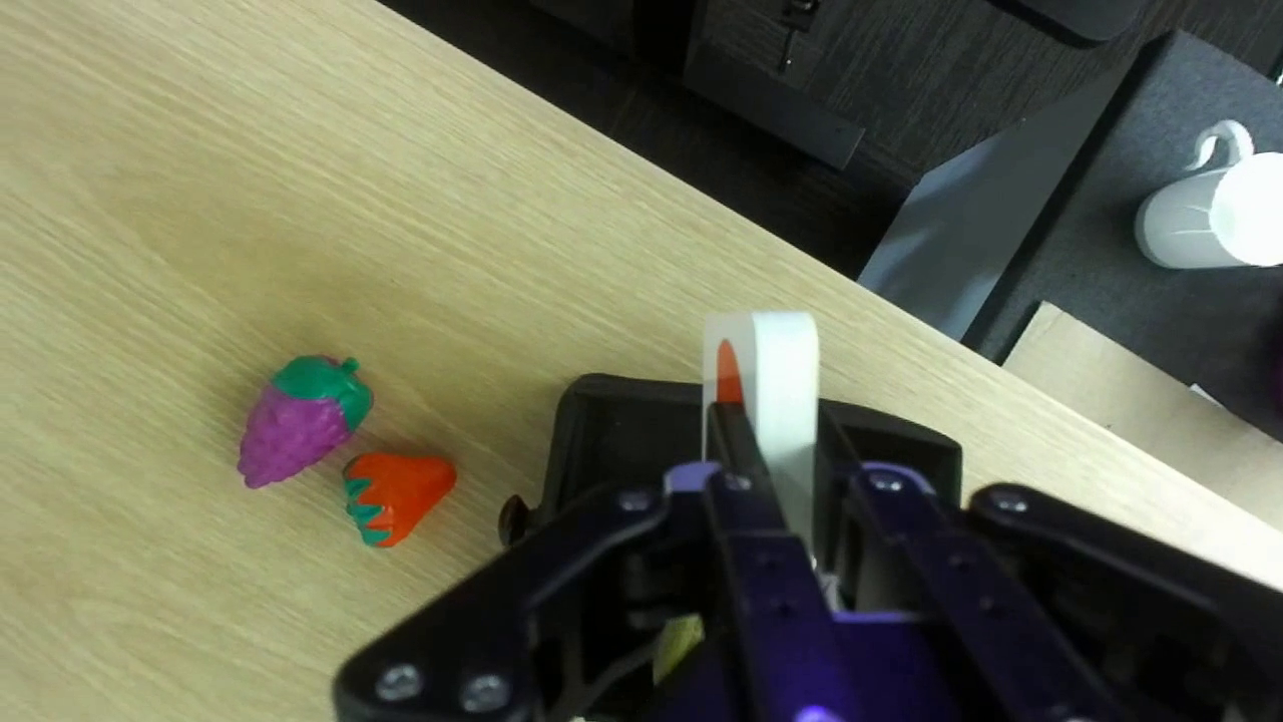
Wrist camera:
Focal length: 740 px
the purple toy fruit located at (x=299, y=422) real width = 0.043 m.
